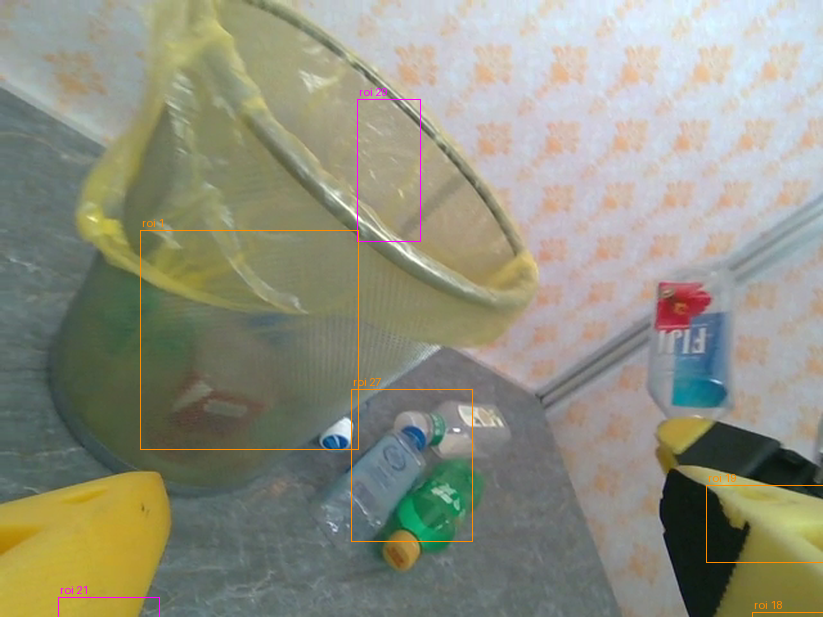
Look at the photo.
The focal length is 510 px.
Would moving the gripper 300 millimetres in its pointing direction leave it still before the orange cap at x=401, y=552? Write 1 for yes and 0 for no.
0
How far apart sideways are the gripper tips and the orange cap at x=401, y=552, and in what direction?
Left: 8 millimetres.
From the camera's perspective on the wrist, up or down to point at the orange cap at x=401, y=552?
Down.
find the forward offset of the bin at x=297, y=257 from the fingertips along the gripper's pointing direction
Approximately 146 millimetres.
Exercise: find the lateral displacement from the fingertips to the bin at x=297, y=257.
Left: 52 millimetres.
